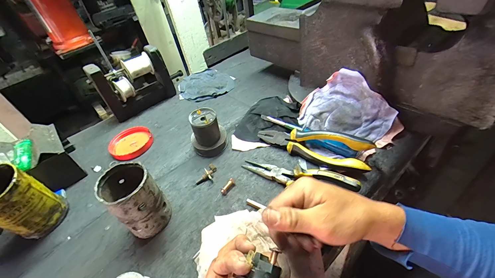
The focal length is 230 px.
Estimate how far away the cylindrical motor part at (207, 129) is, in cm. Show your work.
Edges: (207, 107), (207, 157)
True span ≈ 10.0 cm
Span in the image = 157 − 107 = 50 px
Depth = focal length × true span / span in the image = 230 × 10.0 / 50 = 46.0 cm
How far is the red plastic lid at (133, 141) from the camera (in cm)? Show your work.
Edges: (110, 154), (151, 133)
True span ≈ 10.2 cm
Span in the image = √((151 − 110)² + (154 − 133)²) = 46 px
Depth = focal length × true span / span in the image = 230 × 10.2 / 46 = 51.0 cm
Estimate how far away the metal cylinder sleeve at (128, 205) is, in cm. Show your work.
Edges: (106, 169), (165, 227)
True span ≈ 12.2 cm
Span in the image = √((165 − 106)² + (227 − 169)²) = 83 px
Depth = focal length × true span / span in the image = 230 × 12.2 / 83 = 33.8 cm
